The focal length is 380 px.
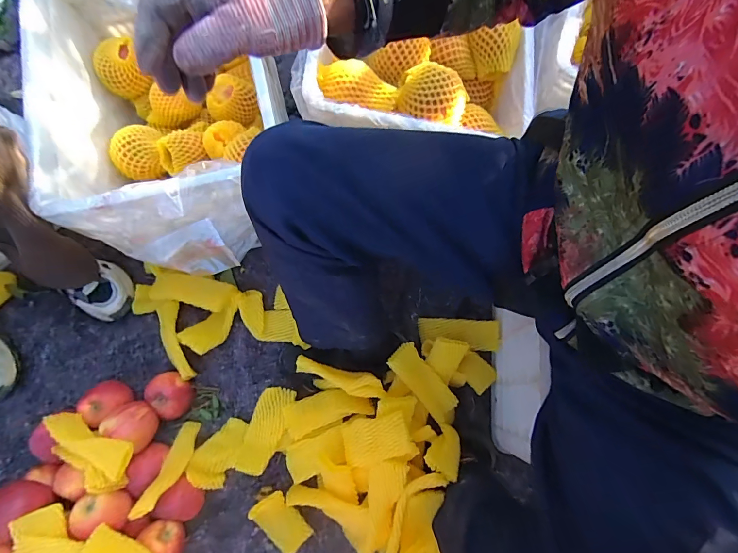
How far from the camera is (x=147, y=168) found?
0.727 metres

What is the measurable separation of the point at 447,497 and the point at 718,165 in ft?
2.073

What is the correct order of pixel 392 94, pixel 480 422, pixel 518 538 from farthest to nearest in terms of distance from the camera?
pixel 480 422 > pixel 392 94 > pixel 518 538

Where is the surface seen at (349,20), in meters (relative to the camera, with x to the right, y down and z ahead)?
(-0.015, -0.195, 0.286)

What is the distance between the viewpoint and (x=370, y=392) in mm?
672

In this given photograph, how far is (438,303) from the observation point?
2.746 feet

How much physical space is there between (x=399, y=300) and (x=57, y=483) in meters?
0.692

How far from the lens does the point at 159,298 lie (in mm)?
764

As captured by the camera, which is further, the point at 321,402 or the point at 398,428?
the point at 321,402

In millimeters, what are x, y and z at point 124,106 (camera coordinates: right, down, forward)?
(-527, -365, 809)

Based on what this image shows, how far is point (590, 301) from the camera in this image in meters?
0.278

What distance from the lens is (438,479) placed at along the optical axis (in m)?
0.634

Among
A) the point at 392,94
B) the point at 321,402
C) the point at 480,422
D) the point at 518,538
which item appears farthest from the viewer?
the point at 480,422

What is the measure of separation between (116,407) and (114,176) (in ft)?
1.397

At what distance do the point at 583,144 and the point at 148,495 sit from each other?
76.1 centimetres

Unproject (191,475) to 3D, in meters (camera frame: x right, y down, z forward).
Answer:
(-0.314, 0.351, 0.665)

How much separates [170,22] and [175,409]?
662 millimetres

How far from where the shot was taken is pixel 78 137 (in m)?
0.655

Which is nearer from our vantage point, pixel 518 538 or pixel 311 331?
pixel 518 538

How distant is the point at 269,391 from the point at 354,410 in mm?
164

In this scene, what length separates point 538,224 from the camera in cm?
36.8

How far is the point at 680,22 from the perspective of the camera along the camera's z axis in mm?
157

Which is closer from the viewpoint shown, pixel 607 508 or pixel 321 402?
pixel 607 508
